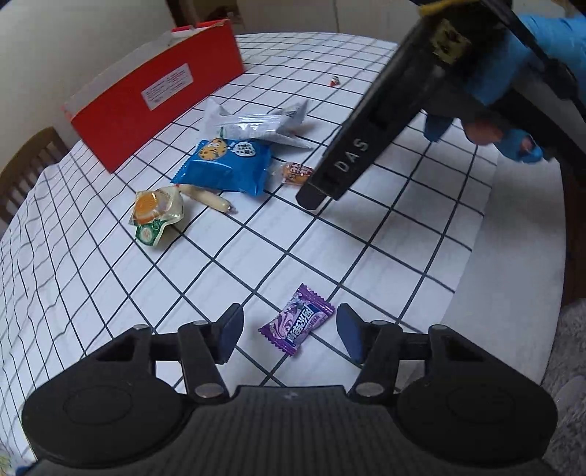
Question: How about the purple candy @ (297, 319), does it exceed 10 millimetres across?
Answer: yep

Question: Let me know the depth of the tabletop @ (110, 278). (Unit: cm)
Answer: 22.7 centimetres

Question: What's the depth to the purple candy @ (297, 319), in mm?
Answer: 168 millimetres

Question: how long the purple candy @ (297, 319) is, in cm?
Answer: 4.3 centimetres

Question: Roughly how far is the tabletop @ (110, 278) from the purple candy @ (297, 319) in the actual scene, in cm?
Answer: 19.1 centimetres

